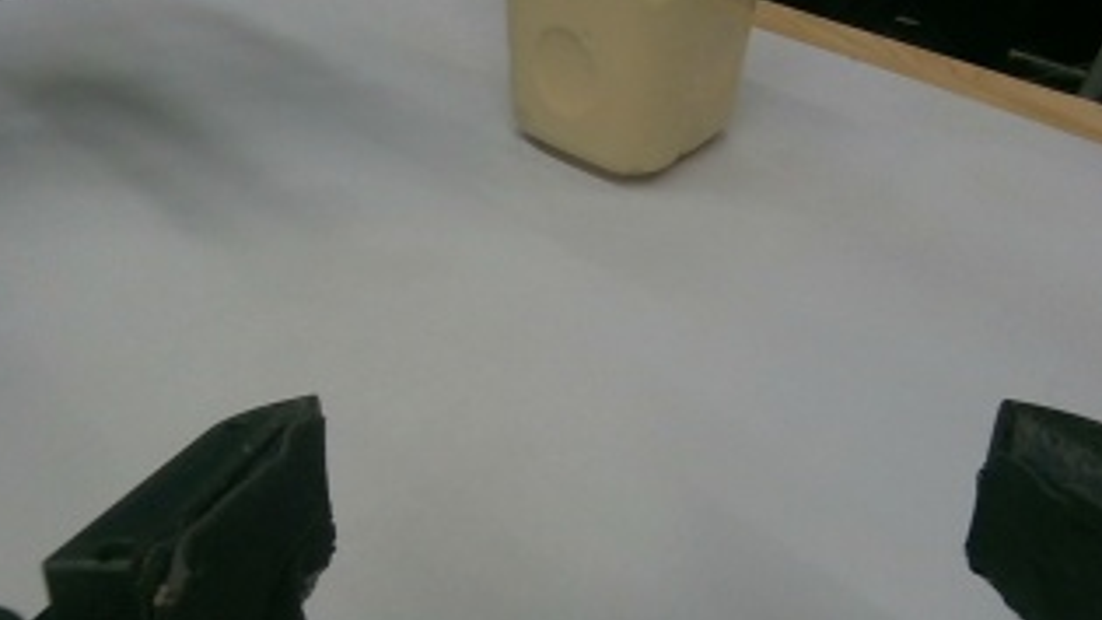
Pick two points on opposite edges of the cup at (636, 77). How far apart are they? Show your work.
Real span ≈ 9.4 cm
Endpoints: (512, 77), (739, 77)
Apparent span = 739 - 512 = 227 px
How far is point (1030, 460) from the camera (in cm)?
7.8
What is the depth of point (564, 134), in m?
0.315
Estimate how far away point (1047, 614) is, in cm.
7.7
